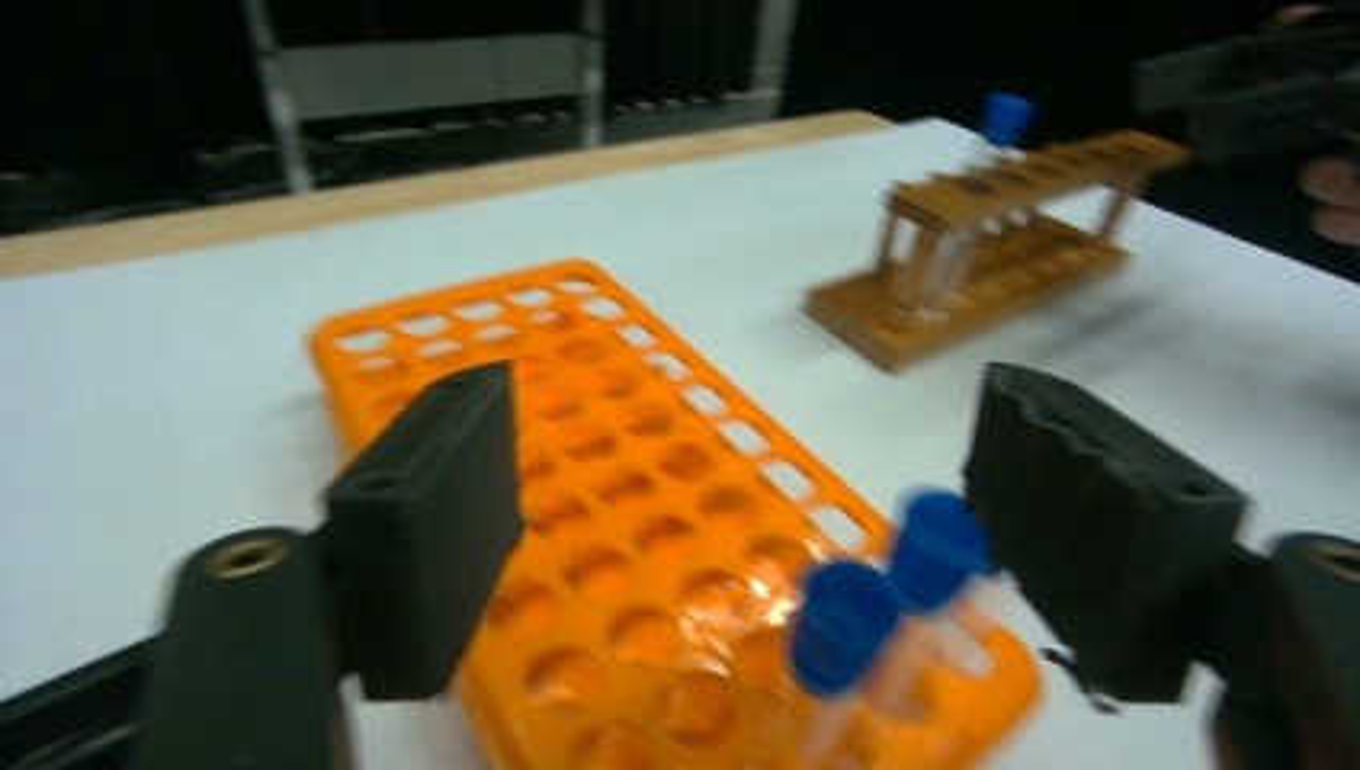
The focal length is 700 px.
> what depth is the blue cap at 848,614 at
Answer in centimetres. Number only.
10.6
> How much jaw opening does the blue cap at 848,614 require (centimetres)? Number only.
1.2
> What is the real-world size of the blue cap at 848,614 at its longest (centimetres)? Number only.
2.2
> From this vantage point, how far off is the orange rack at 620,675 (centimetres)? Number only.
16.4
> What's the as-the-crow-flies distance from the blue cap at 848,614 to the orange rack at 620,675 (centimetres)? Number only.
7.8
